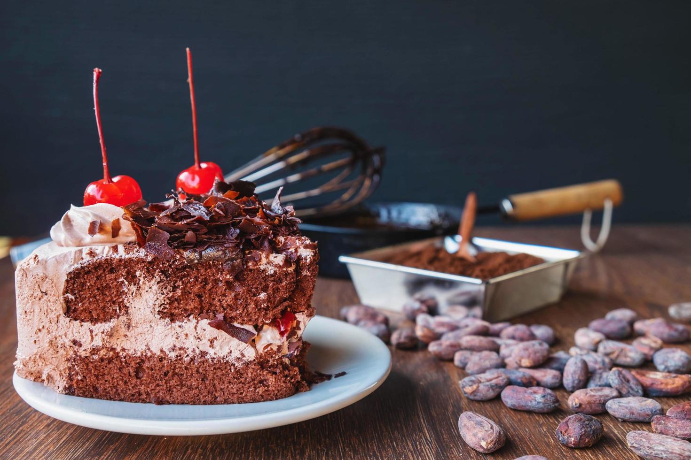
(1) In the actual world, the slice of chocolate cake @ (170, 301) is how far from the white ceramic plate @ (236, 418)?
Solution: 6.0 centimetres
(2) In the actual world, the metal baking tin @ (465, 287) is how far from the maraschino cherry @ (199, 170)?
Solution: 14.7 centimetres
(3) In the actual world, pixel (29, 276) is how far from pixel (247, 303)?
Solution: 8.6 centimetres
(4) In the actual world, pixel (35, 302) is how far from pixel (399, 272)?
Solution: 19.7 centimetres
(5) Measured from the camera, is the slice of chocolate cake farther than the metal baking tin? (yes/no)
Solution: no
(6) Give me the range from the camera to the maraschino cherry @ (199, 170).
Solution: 44.4 centimetres
(7) Which is closest to the camera between the white ceramic plate and pixel (399, 272)?
Solution: the white ceramic plate
(8) Where along the depth axis is pixel (29, 276), counting from the camera?
Solution: 38.7 centimetres
